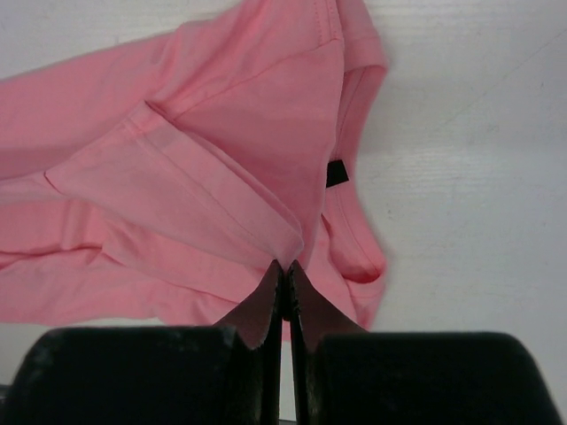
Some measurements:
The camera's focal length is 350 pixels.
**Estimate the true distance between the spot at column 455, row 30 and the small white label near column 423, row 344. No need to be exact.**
not in the image

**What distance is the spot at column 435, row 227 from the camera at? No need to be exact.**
24 cm

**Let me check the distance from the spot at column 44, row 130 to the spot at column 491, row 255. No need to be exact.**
33 cm

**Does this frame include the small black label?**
yes

